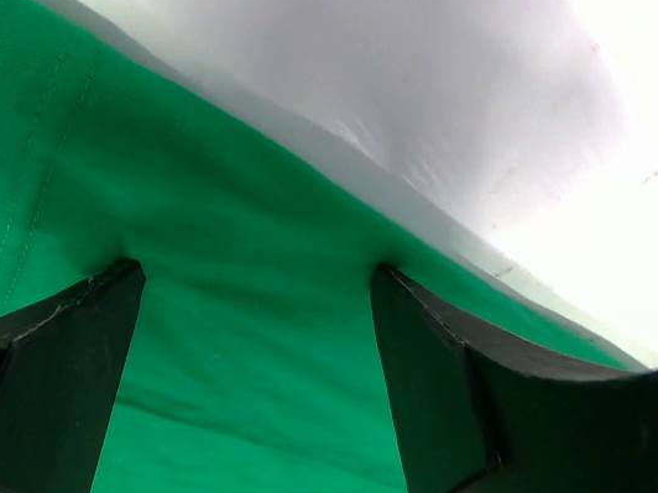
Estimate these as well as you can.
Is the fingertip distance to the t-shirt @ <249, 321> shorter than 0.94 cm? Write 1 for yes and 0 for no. 0
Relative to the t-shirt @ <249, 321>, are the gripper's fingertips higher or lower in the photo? higher
